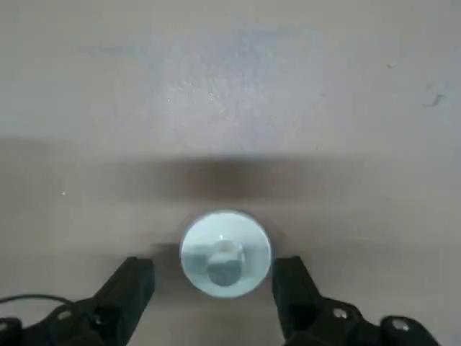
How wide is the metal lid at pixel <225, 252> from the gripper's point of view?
approx. 6.0 centimeters
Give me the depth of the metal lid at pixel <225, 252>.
approx. 17.5 centimeters
